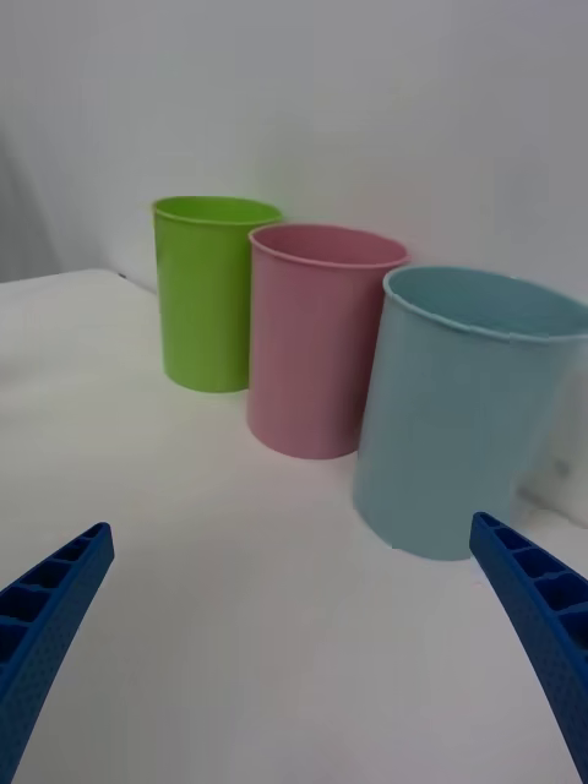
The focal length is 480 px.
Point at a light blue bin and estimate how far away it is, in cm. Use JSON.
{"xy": [459, 423], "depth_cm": 35.8}
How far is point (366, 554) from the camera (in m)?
0.43
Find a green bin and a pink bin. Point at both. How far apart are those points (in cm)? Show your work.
Green bin: pixel (206, 294), depth ~ 56.7 cm
Pink bin: pixel (316, 355), depth ~ 47.2 cm
Offset in the image plane ~ 14.8 cm
Depth offset = 56.7 - 47.2 = 9.5 cm
Distance = sqrt(offset in the image plane**2 + depth offset**2) = sqrt(14.8**2 + 9.5**2) = 17.6 cm
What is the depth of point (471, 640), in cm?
36.4
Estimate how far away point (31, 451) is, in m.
0.50
